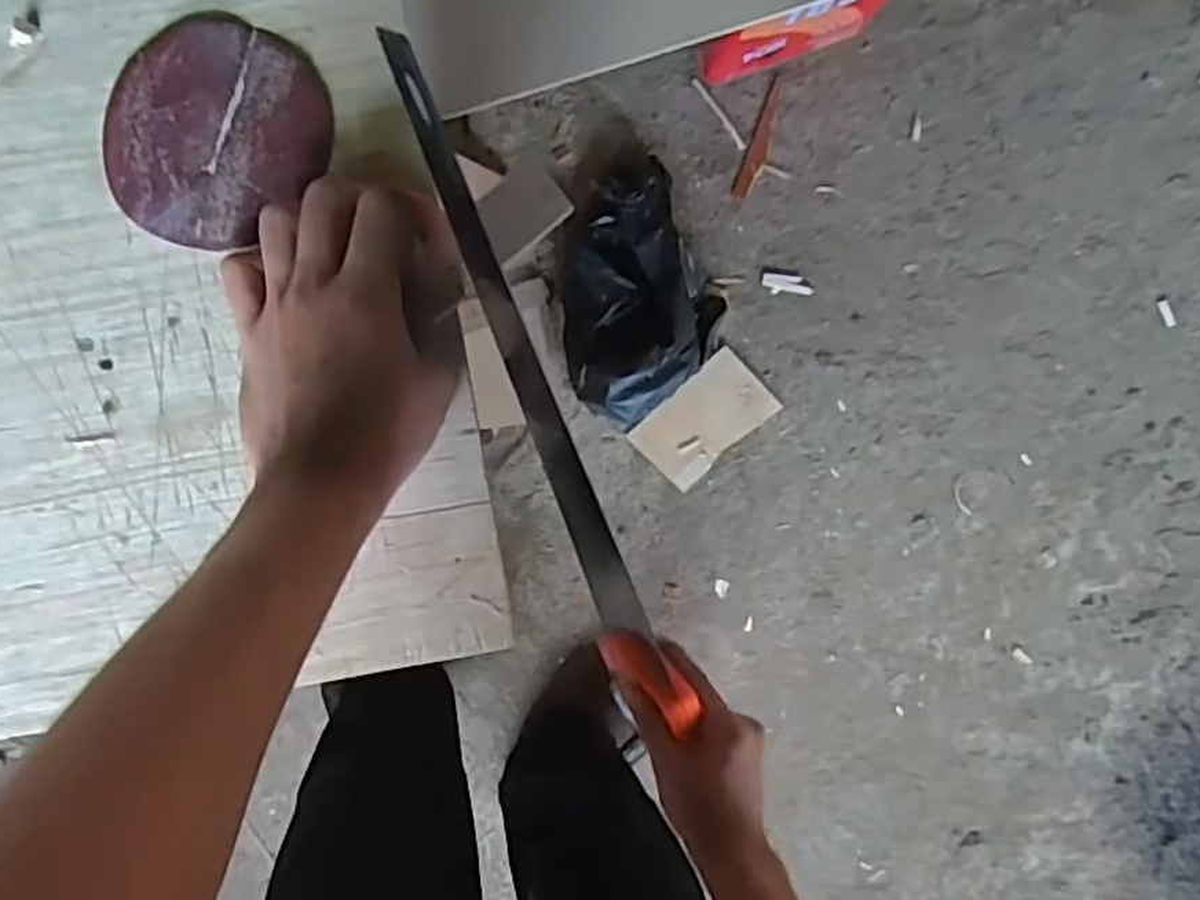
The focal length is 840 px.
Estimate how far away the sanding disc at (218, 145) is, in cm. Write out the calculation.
Edge pixels: (217, 10), (217, 251)
Real size ≈ 10.4 cm
Apparent size = 251 - 10 = 241 px
Depth = focal length · real size / apparent size = 840 · 10.4 / 241 = 36.2 cm
